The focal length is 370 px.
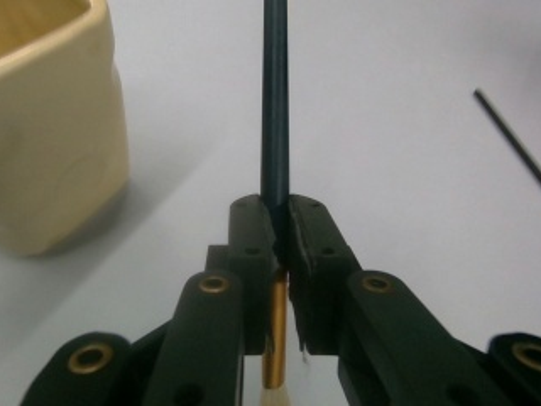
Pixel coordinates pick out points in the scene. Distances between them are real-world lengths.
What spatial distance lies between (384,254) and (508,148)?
0.564ft

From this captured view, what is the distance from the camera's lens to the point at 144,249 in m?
0.198

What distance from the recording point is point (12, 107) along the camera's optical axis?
0.366 ft

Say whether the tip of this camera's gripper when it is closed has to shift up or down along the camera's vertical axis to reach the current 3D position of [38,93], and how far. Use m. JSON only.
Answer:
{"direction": "up", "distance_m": 0.044}

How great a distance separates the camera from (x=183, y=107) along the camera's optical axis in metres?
0.260

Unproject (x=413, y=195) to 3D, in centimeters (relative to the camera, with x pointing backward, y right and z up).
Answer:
(-26.7, 10.0, 0.5)

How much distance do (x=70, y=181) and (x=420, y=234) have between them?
212 mm

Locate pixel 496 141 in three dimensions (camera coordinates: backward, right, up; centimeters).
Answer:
(-32.2, 18.8, 5.2)

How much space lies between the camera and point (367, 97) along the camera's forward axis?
0.314 m

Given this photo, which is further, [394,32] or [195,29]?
[394,32]

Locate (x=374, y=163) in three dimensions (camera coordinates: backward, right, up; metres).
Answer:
(-0.275, 0.075, 0.029)

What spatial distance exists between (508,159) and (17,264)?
355mm

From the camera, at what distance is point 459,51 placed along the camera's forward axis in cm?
38.5

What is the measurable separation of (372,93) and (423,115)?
4.6 cm

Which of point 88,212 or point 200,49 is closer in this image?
point 88,212

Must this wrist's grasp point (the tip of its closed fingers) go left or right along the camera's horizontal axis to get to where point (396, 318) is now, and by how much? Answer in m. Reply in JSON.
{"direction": "right", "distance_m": 0.020}

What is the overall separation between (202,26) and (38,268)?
0.782ft

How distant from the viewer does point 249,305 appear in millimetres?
74

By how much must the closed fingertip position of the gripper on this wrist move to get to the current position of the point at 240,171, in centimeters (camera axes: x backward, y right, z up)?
(-12.8, -2.0, 2.8)

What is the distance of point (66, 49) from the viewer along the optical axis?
0.387 ft

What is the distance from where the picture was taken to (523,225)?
278 millimetres

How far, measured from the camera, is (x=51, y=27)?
156 millimetres

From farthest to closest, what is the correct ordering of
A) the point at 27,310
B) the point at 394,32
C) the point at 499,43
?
the point at 499,43, the point at 394,32, the point at 27,310

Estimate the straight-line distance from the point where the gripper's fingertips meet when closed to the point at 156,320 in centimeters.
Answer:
10.3

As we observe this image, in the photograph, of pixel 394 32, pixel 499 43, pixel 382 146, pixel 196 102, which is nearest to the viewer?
pixel 196 102

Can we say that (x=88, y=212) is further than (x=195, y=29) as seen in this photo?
No

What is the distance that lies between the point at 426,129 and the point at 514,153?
0.254ft
